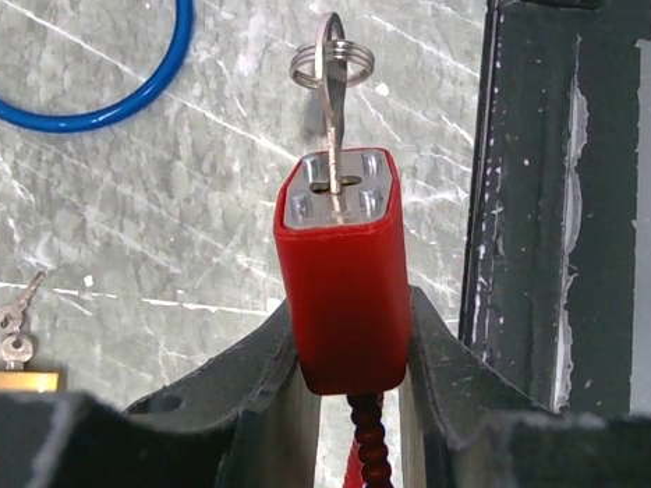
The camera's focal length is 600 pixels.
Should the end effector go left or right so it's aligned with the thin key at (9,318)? Left!
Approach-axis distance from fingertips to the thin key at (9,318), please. That'd be 12 centimetres.
